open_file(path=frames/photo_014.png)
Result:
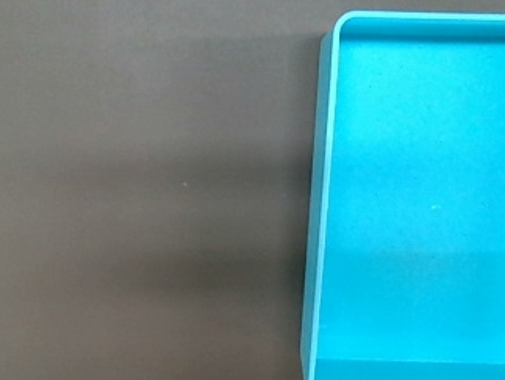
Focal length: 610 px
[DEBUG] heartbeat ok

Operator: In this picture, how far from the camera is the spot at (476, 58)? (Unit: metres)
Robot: 0.533 m
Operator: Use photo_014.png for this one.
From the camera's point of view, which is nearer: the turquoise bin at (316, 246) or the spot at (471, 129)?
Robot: The turquoise bin at (316, 246)
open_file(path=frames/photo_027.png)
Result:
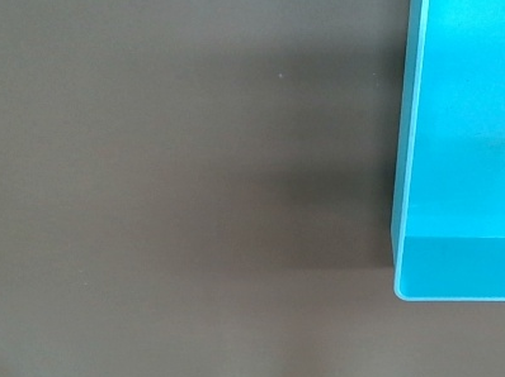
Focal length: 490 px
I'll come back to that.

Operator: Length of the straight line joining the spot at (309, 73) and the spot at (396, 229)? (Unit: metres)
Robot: 0.161 m
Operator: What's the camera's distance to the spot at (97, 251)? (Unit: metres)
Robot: 0.559 m
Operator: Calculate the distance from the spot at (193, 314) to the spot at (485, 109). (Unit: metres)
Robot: 0.387 m
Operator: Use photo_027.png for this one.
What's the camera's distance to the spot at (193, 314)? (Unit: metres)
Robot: 0.580 m
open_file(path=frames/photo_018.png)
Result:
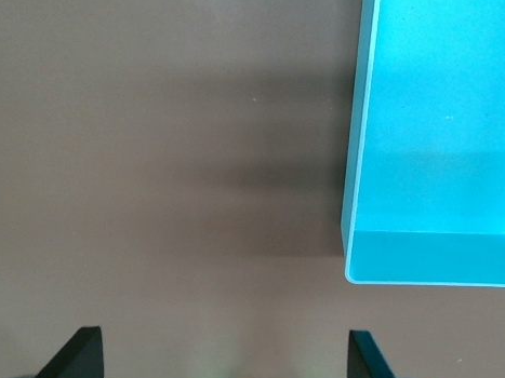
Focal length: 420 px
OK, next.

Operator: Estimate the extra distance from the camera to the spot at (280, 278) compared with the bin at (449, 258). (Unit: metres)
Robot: 0.092 m
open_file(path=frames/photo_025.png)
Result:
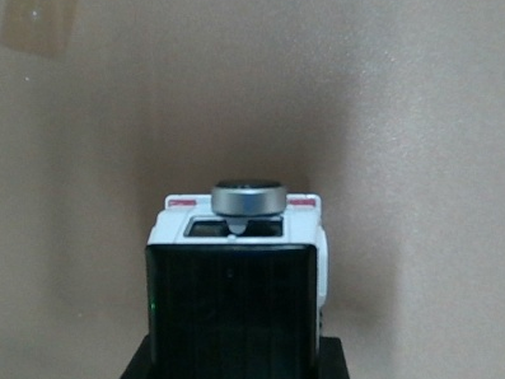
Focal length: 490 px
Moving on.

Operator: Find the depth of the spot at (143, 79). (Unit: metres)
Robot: 0.166 m
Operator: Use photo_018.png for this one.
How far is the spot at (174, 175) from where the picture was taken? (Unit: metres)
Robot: 0.520 m
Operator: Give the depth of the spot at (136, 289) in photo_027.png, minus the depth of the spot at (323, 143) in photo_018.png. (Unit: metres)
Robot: 0.080 m
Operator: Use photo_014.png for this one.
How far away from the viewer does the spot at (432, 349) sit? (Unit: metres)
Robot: 0.587 m
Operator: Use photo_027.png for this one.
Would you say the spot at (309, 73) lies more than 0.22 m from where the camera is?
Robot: Yes
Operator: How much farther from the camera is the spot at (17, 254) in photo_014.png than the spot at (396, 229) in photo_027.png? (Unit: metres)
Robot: 0.109 m
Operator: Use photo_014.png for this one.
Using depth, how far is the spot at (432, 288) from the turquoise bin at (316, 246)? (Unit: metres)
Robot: 0.163 m
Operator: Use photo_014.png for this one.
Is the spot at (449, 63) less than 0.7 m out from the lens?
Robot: Yes
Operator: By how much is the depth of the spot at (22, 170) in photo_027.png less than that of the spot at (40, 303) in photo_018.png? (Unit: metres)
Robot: 0.085 m
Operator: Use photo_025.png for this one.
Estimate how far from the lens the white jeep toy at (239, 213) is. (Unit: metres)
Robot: 0.133 m
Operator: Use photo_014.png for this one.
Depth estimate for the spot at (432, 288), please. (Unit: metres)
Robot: 0.575 m
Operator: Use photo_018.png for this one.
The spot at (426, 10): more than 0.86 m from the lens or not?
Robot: No
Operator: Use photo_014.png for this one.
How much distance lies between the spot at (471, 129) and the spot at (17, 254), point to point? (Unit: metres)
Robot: 0.419 m
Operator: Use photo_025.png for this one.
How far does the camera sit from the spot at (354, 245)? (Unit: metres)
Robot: 0.171 m
